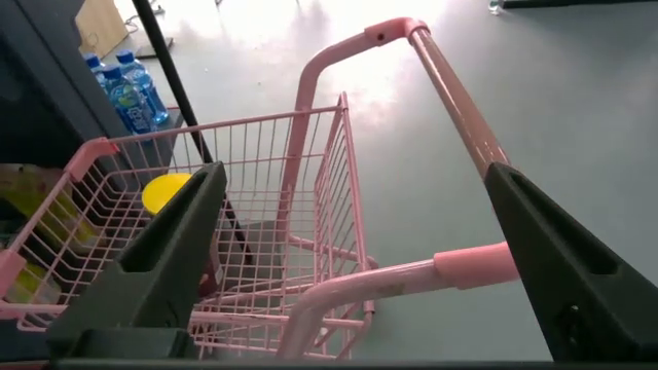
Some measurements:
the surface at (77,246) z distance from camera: 26.0 inches
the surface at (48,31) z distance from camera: 20.6 inches
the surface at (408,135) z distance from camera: 66.4 inches
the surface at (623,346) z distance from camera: 2.5 inches
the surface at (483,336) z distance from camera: 41.3 inches
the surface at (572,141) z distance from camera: 65.0 inches
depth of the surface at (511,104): 73.4 inches
